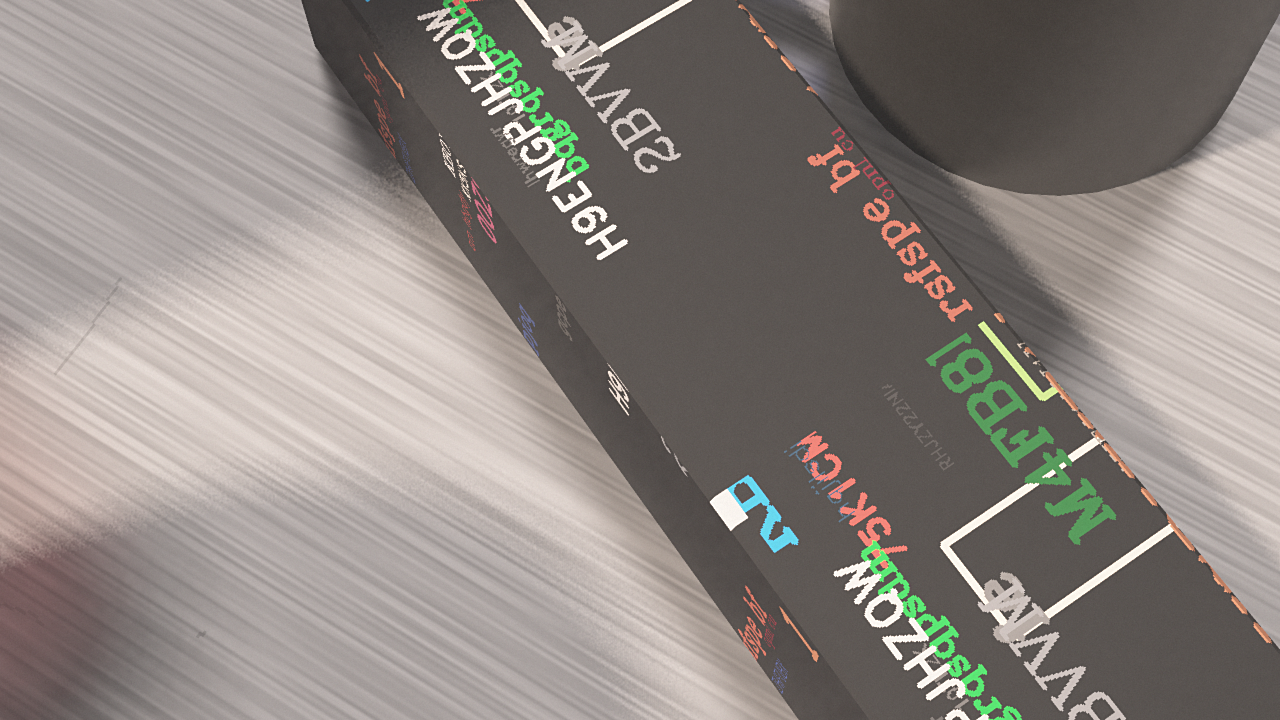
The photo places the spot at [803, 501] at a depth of 22.5 centimeters.
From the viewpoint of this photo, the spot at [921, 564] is 22.2 centimeters away.
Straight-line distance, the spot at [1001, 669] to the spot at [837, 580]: 2.1 centimeters.
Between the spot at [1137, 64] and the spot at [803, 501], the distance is 7.7 centimeters.
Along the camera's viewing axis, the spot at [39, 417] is 27.0 centimeters out.
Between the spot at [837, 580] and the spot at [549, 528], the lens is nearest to the spot at [837, 580].
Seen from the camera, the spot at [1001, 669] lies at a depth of 21.7 centimeters.
